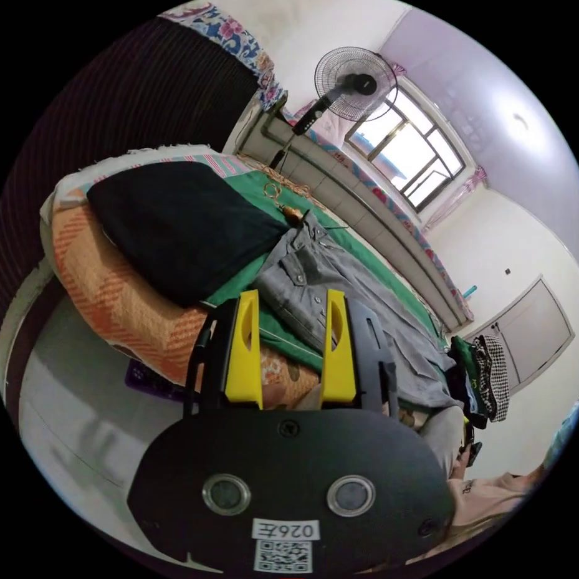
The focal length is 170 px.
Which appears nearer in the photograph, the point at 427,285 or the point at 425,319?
the point at 425,319

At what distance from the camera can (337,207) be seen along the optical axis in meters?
1.59

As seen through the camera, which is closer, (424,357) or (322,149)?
(424,357)

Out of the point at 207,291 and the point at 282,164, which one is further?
the point at 282,164

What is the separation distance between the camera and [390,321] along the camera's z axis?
0.60 meters

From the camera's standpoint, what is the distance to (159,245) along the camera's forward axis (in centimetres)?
20.9

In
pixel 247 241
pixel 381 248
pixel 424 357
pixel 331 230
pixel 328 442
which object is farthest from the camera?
pixel 381 248

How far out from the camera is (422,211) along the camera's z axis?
3.66m

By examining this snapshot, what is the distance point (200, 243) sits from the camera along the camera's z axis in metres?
0.25

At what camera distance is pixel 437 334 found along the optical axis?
1.11 meters

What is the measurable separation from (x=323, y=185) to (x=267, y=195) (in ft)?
3.48

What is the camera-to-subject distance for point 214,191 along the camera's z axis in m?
0.36

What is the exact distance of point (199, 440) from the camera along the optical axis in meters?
0.04

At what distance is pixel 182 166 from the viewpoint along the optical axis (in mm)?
313

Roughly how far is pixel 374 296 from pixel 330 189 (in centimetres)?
128.6

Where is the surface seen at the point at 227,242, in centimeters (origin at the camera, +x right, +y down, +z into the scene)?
(-11.0, -8.4, 29.4)

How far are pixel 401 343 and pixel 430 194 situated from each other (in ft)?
16.61

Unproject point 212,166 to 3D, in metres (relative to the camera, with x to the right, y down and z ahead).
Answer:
(-0.282, -0.445, 0.513)

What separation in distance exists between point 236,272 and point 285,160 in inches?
61.73

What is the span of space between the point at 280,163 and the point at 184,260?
1.60m

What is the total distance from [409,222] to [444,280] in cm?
113.9

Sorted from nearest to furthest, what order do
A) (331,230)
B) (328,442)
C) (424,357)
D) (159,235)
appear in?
(328,442)
(159,235)
(424,357)
(331,230)

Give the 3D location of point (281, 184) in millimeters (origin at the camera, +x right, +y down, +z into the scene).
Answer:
(-45, -553, 830)
